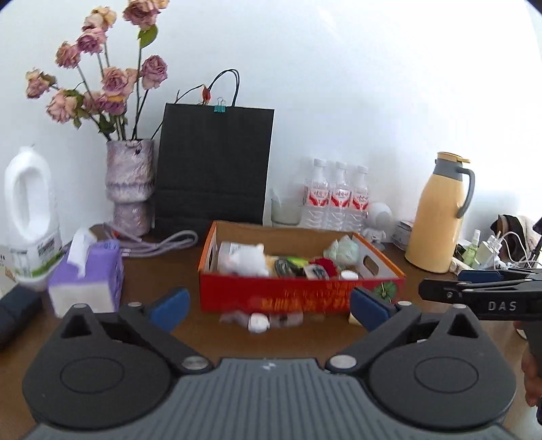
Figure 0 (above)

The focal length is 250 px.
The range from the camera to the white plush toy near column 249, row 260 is 32.9 centimeters.
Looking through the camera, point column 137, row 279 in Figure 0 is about 39.6 centimeters away.
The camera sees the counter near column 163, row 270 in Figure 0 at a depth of 43.9 centimeters.
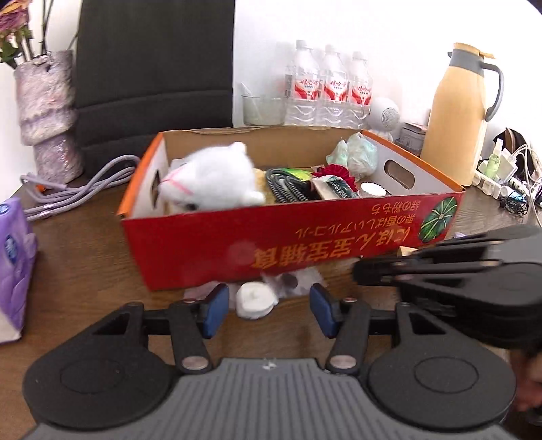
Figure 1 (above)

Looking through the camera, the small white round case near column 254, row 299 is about 17.2 centimeters away.
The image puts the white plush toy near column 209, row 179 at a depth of 14.2 centimeters.
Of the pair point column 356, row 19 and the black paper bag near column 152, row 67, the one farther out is point column 356, row 19.
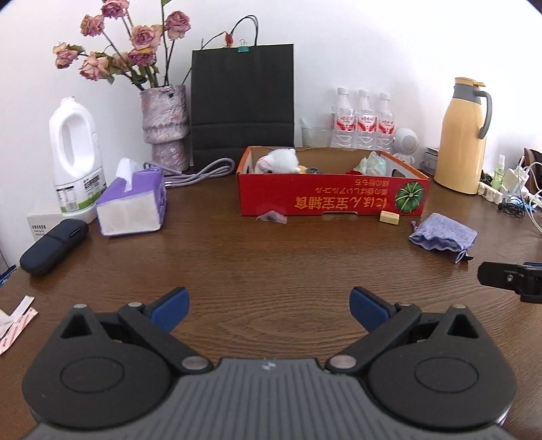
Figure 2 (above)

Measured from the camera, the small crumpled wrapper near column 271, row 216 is 38.3 centimeters away.
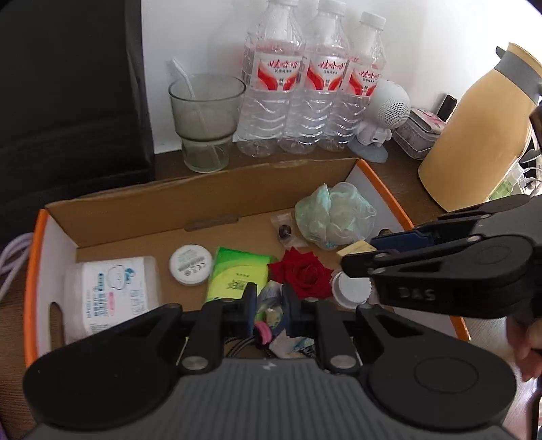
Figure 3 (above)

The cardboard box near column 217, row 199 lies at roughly 23.7 centimeters from the camera.
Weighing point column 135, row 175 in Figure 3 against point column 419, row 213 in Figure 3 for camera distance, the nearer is point column 135, row 175 in Figure 3.
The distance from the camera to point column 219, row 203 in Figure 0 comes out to 55.4 centimeters.
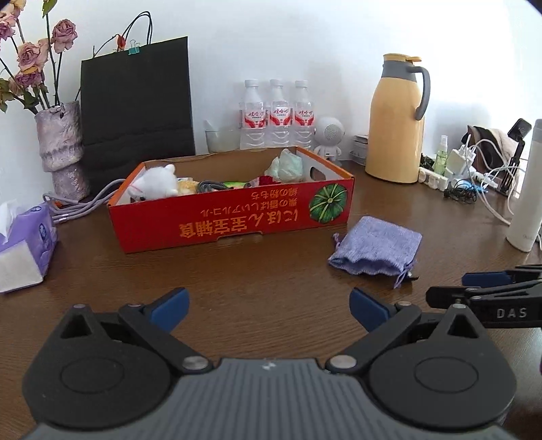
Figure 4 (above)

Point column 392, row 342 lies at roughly 6.6 centimeters from the camera.
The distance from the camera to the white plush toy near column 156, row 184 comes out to 26.6 centimeters.
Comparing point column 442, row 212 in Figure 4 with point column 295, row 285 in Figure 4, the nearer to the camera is point column 295, row 285 in Figure 4.
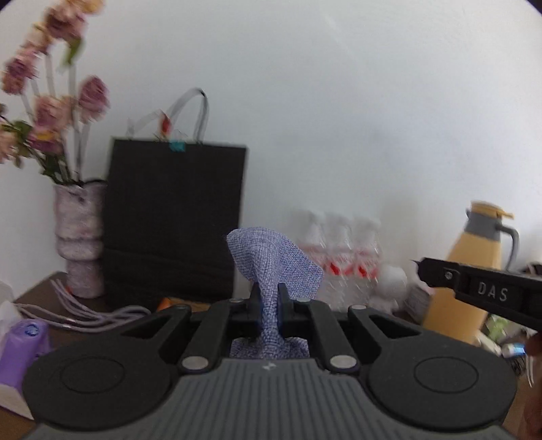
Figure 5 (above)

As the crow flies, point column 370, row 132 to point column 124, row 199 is 49.5 centimeters.
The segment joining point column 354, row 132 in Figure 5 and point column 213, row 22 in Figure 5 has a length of 39.3 centimeters.
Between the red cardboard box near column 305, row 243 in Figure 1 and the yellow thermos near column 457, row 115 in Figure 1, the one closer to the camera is the red cardboard box.
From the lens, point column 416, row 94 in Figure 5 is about 46.8 centimeters away.
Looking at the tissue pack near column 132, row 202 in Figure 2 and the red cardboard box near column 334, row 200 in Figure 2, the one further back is the red cardboard box.
